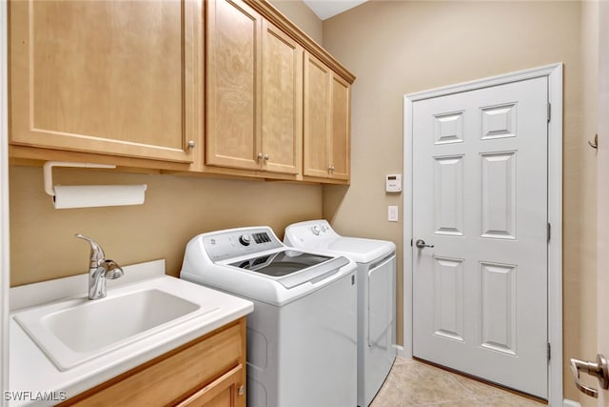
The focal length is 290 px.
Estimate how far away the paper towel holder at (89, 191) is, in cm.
104.2
